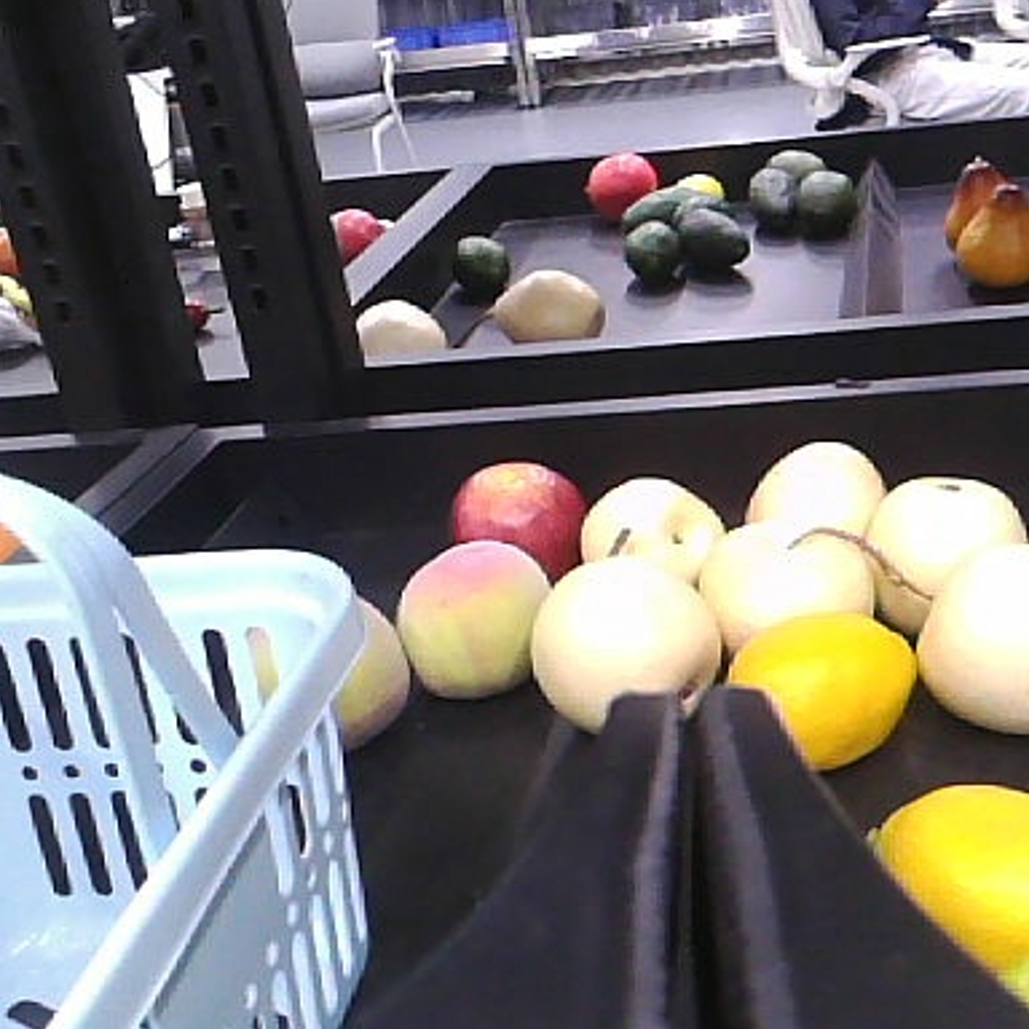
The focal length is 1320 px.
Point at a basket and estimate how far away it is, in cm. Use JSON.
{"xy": [33, 915], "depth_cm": 51.4}
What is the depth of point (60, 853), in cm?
51.1
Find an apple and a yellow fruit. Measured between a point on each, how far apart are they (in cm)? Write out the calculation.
Apple: at (521, 505), depth ≈ 70.9 cm
Yellow fruit: at (837, 673), depth ≈ 54.8 cm
Offset across the image ≈ 16.4 cm
Depth offset = 70.9 − 54.8 = 16.1 cm
Straight-line distance = √(offset across the image² + depth offset²) = √(16.4² + 16.1²) = 23.0 cm
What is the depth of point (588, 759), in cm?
9.9
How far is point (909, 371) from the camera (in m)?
0.890
